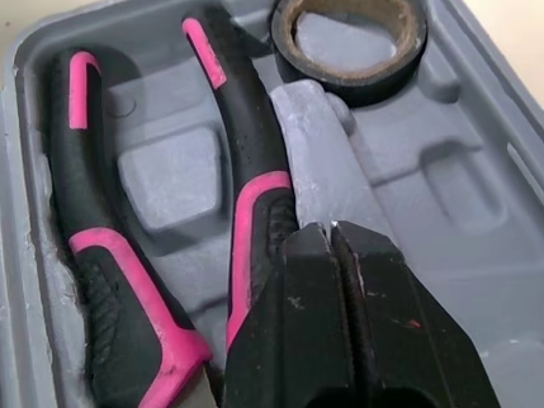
closer to camera: the point at [416, 311] or the point at [51, 62]?
The point at [416, 311].
farther from camera: the point at [98, 352] than the point at [169, 156]?
No.
How far does the camera sit from the point at [420, 208] in mm?
120 millimeters.
Could you work out the distance between the point at [51, 62] and the point at [416, 311] in mm?
122 millimeters.
Which is the more distant of the point at [485, 122] and the point at [372, 262]?
The point at [485, 122].
Taking depth into account, what's the distance between the point at [420, 208] and the point at [169, 156] in mm?
66 millimeters.
